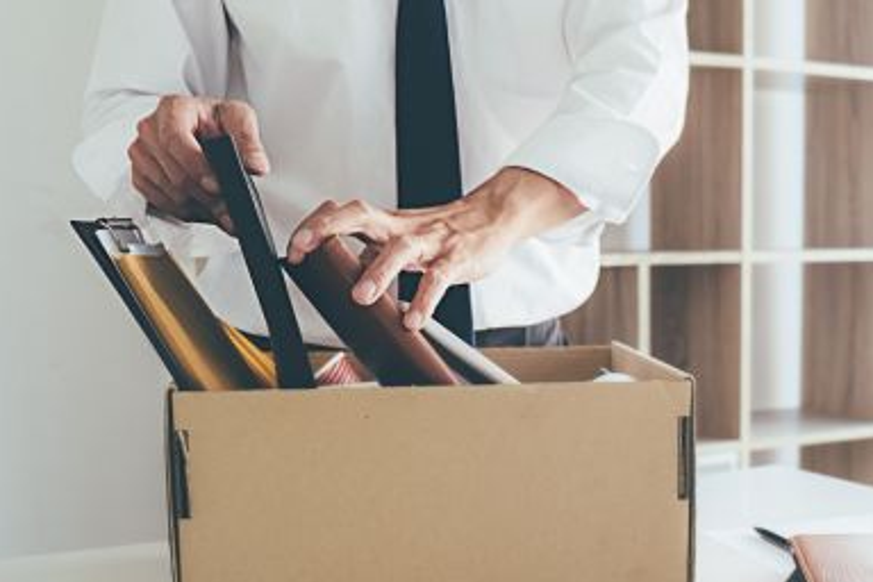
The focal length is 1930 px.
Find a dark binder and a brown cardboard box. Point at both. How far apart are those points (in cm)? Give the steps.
Dark binder: at (260, 262), depth ≈ 128.4 cm
Brown cardboard box: at (435, 503), depth ≈ 134.1 cm
Difference across the image ≈ 19.7 cm
Depth difference = 134.1 - 128.4 = 5.7 cm
Distance = sqrt(difference across the image^2 + depth difference^2) = sqrt(19.7^2 + 5.7^2) = 20.5 cm
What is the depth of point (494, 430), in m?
1.337
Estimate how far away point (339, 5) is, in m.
1.918
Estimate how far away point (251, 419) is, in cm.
130.7
